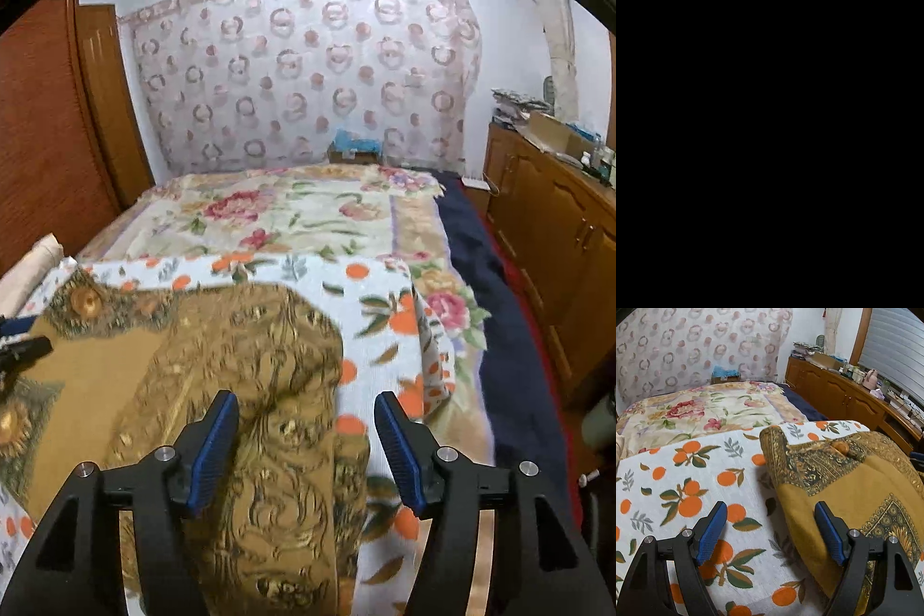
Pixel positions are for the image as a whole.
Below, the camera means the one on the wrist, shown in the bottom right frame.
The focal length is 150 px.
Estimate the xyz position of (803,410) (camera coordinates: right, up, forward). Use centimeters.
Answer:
(23.5, 35.8, 96.0)

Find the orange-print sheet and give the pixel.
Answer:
(679, 488)

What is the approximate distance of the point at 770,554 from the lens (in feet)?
0.374

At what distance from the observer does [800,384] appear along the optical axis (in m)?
1.775

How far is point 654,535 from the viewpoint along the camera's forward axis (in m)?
0.099

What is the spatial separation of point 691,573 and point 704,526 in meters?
0.036

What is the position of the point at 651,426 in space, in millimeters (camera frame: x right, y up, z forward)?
(-664, 207, 609)

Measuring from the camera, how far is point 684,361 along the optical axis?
1.203 m

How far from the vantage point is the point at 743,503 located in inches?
5.73

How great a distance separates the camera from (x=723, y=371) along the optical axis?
1.492 m

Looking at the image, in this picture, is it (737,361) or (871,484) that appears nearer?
(871,484)

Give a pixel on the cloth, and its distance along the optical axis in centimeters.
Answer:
[852,493], 14.9 centimeters

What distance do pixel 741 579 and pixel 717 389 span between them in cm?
119.6

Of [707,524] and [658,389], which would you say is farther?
[658,389]

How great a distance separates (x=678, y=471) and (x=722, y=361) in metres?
1.864

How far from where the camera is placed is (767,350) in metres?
1.539

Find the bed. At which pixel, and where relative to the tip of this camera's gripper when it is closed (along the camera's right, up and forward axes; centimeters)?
(717, 412), offset (-29.5, 32.2, 63.5)

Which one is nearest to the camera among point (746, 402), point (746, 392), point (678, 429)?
point (678, 429)

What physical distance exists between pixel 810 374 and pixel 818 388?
9.73 inches

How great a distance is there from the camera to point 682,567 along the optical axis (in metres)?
0.046
